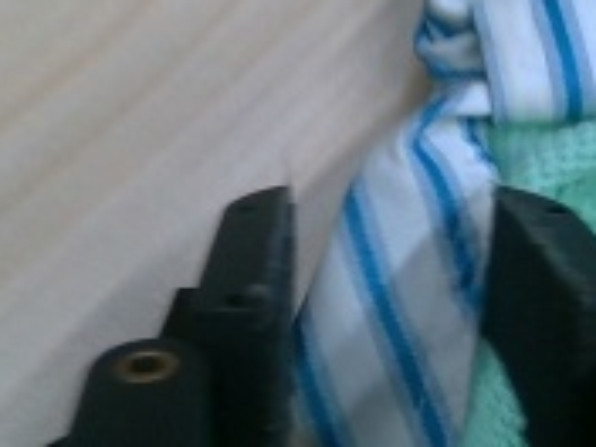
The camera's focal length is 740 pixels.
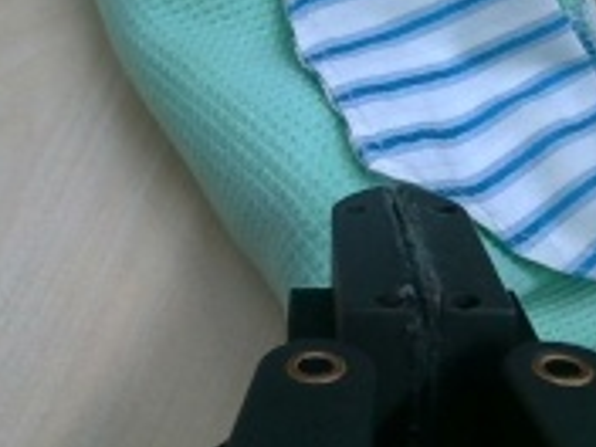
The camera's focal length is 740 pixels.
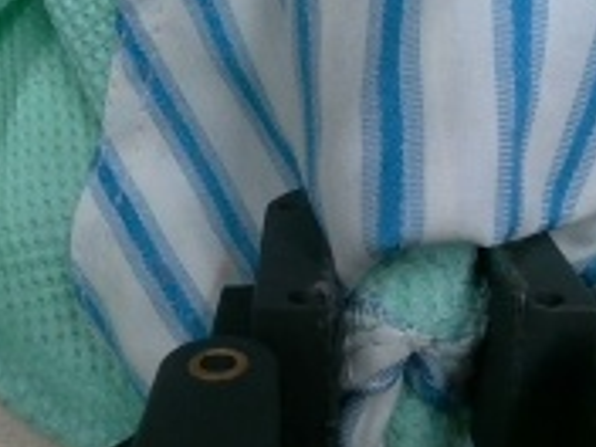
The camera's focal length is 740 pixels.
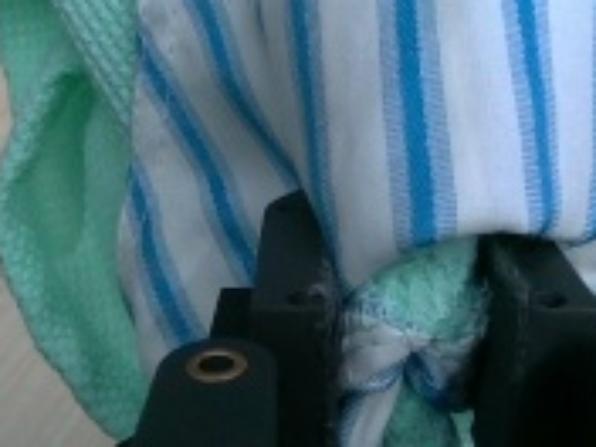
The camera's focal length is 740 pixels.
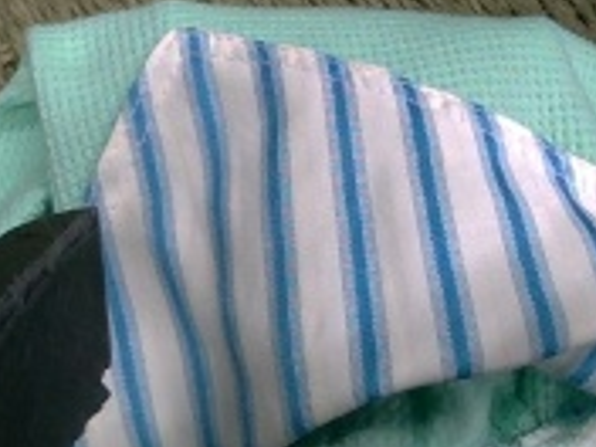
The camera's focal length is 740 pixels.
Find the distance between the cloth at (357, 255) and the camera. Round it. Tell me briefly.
About 13 cm.
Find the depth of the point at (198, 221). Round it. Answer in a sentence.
It's 14 cm away.
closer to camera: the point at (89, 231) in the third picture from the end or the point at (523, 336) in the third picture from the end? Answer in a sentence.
The point at (523, 336) in the third picture from the end is closer.
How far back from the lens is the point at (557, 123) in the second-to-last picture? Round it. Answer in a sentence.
Its depth is about 8 cm.
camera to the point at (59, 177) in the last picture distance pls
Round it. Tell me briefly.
Approximately 15 cm.
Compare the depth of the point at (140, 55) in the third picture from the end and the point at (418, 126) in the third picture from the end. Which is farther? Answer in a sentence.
The farther one is the point at (140, 55) in the third picture from the end.
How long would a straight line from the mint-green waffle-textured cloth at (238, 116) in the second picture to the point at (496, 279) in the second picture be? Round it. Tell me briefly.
About 7 cm, straight-line.
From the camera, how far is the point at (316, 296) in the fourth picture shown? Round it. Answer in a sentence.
The camera is 8 cm from the point at (316, 296) in the fourth picture shown.
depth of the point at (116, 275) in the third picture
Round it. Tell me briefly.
Roughly 9 cm.
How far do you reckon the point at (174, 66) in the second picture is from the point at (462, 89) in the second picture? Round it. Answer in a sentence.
That's roughly 6 cm.
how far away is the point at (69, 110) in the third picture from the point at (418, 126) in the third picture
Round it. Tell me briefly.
Somewhere around 5 cm.
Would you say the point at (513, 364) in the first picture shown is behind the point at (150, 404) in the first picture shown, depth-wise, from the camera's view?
Yes
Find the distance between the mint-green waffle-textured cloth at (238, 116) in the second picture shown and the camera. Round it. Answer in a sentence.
I'd say 14 cm.
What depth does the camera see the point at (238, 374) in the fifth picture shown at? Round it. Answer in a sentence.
I'd say 14 cm.
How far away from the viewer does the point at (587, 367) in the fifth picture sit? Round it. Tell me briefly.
Looks like 13 cm.
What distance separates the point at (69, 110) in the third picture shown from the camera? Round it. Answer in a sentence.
It's about 10 cm away.
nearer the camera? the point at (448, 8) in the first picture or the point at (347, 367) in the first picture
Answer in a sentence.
That would be the point at (347, 367) in the first picture.
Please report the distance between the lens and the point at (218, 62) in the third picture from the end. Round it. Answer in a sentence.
It's roughly 10 cm from the lens.
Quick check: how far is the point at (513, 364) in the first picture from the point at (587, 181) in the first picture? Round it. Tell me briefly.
Looks like 4 cm.
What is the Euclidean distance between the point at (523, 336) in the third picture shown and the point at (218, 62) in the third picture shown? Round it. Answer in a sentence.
It's about 5 cm.
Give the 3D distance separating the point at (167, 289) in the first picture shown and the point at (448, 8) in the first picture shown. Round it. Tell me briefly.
Close to 7 cm.
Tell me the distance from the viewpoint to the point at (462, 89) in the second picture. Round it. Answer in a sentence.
I'd say 17 cm.
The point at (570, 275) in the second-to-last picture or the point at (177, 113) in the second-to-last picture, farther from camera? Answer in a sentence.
It would be the point at (177, 113) in the second-to-last picture.
